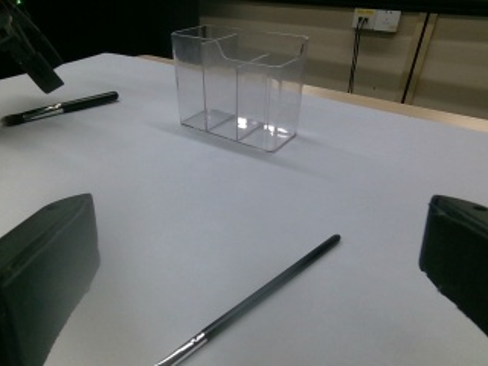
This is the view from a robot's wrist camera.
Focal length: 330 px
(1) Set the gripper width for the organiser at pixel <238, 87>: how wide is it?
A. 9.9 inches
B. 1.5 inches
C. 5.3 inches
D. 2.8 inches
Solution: C
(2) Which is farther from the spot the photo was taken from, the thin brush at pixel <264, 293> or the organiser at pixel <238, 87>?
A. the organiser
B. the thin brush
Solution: A
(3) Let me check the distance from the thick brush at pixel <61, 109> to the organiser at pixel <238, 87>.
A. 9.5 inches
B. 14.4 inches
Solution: A
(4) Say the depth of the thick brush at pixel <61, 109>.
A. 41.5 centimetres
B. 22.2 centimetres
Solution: A
